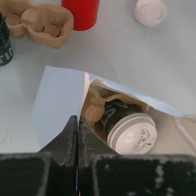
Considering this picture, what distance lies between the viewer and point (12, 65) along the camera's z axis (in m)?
0.47

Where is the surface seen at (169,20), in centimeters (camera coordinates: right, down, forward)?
(21.8, -23.9, 60.2)

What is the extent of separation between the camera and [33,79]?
466 mm

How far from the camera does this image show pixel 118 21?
572 millimetres

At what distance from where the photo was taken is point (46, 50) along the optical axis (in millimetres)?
499

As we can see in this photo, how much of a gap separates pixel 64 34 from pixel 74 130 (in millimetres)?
386

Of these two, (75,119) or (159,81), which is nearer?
(75,119)

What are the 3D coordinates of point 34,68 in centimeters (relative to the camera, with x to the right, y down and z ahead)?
(-16.7, -7.8, 47.6)

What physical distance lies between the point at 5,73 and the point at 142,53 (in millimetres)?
377

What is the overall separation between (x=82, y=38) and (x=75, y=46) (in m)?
0.03

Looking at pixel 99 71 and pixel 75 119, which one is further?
pixel 99 71

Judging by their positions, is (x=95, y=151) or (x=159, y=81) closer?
(x=95, y=151)

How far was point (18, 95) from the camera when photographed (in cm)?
44.6

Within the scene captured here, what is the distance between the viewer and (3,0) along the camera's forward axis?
0.46 m

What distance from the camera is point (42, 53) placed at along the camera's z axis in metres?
0.49

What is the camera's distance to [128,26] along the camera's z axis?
0.57 meters

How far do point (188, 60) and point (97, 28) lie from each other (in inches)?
10.97
